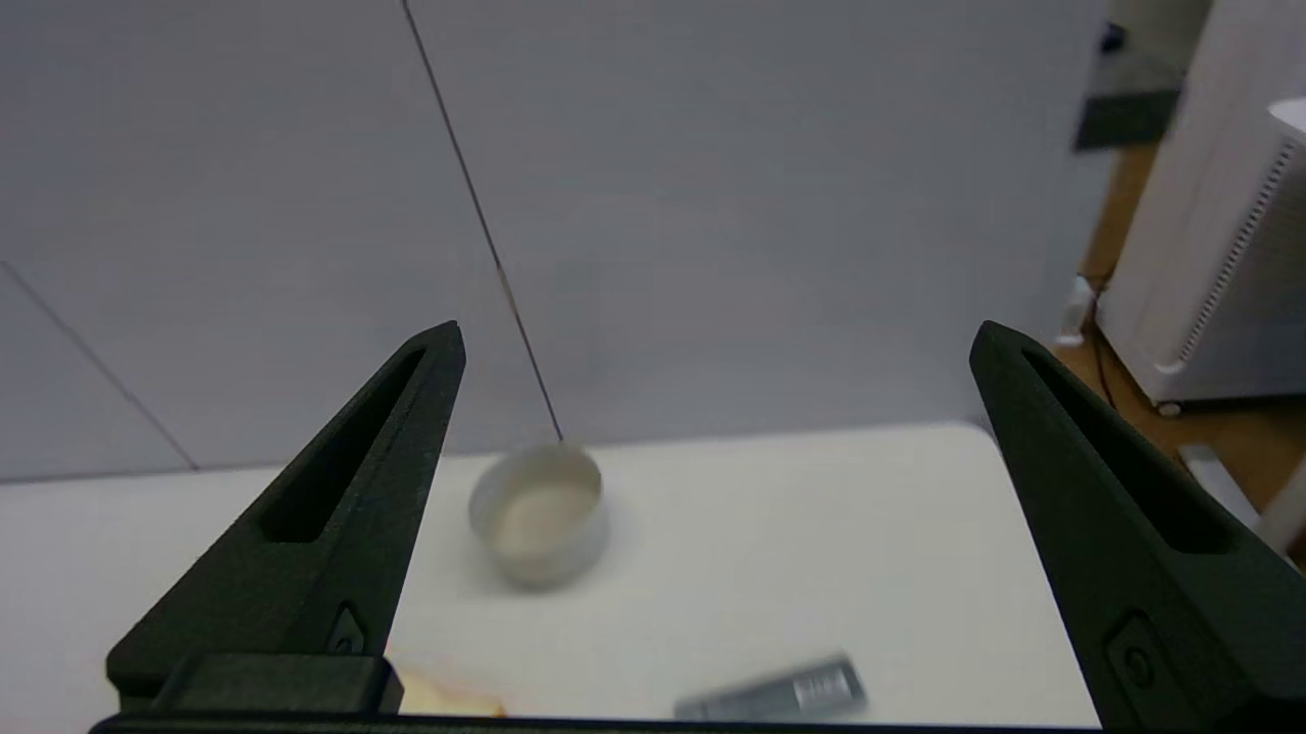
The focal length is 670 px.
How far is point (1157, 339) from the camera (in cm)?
136.4
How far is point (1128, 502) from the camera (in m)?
0.082
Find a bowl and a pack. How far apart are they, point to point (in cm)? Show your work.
Bowl: pixel (540, 515), depth ~ 58.1 cm
Pack: pixel (777, 692), depth ~ 43.6 cm
Difference across the image ~ 20.1 cm
Depth difference = 58.1 - 43.6 = 14.5 cm
Total distance = sqrt(difference across the image**2 + depth difference**2) = sqrt(20.1**2 + 14.5**2) = 24.8 cm
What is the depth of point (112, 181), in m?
0.468
